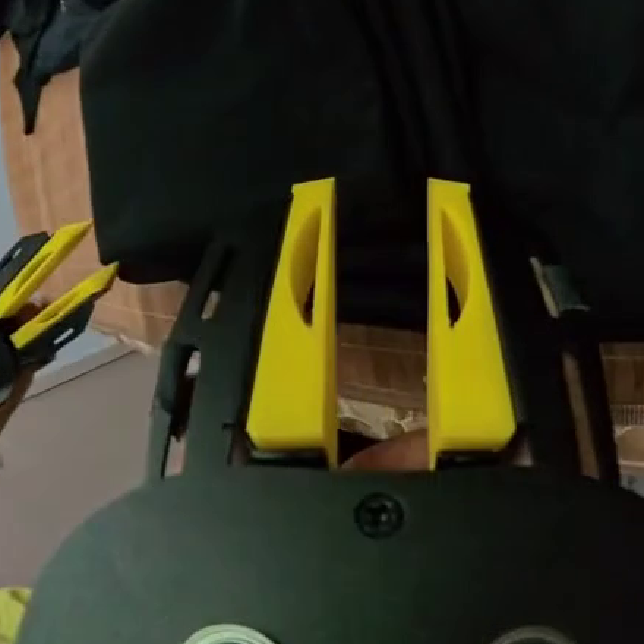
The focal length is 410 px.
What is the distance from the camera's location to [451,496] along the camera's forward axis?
0.175 ft

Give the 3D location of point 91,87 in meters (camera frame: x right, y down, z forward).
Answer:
(-0.182, -0.160, 0.249)

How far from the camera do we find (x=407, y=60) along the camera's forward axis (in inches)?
5.15

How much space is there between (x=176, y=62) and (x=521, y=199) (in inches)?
7.99

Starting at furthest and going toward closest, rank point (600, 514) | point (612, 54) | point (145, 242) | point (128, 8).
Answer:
point (145, 242), point (128, 8), point (612, 54), point (600, 514)

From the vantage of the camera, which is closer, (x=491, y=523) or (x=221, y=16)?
(x=491, y=523)

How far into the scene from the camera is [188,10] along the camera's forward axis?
17.4 cm

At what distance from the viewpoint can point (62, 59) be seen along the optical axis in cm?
43.3

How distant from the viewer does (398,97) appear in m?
0.14

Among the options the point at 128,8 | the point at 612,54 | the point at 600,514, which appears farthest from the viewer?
the point at 128,8

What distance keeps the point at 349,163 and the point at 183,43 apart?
129mm

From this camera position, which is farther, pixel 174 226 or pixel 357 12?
pixel 174 226

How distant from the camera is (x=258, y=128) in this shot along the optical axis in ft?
0.60

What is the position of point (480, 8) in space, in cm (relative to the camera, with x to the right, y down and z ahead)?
(5.6, -11.3, 11.0)

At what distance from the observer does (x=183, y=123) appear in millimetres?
211

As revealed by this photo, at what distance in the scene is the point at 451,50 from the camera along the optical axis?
4.83 inches

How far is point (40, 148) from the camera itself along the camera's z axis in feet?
2.11

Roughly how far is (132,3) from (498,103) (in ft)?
0.75

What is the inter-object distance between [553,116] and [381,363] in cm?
18.4

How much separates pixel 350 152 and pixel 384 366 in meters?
0.15

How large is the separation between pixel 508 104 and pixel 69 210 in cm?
68.9

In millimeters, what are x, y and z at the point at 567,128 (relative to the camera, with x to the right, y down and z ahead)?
(87, -66, 116)

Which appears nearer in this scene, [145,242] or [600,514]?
[600,514]
